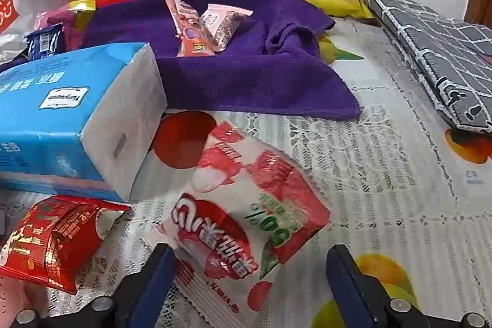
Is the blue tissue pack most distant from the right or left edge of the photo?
right

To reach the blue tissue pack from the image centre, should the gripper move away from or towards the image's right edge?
away from

